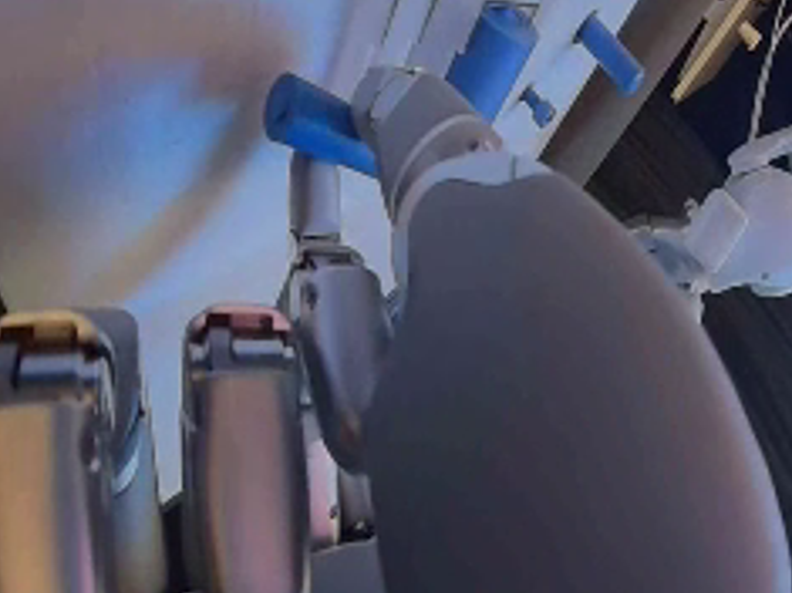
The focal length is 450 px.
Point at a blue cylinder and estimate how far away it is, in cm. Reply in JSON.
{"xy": [503, 38], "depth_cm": 14.0}
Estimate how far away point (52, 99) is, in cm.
7.8
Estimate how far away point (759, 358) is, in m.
1.463
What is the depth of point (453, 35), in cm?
14.1
